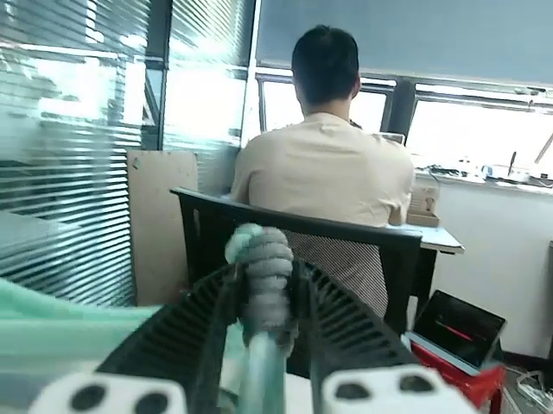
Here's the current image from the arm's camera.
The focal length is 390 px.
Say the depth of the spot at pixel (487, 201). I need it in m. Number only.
2.186
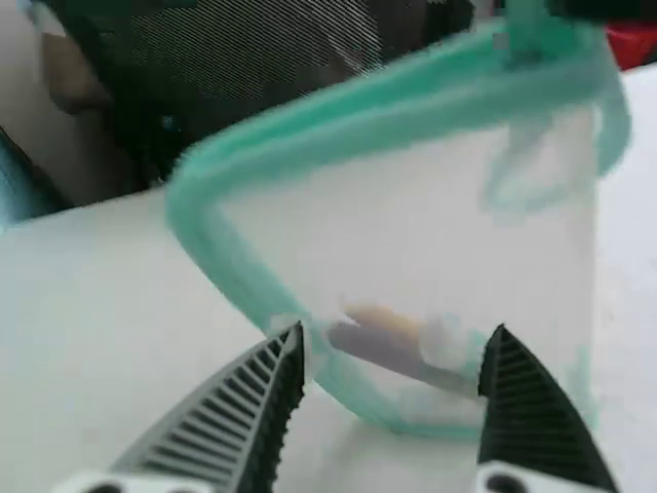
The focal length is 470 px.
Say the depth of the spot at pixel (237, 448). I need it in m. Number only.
0.087
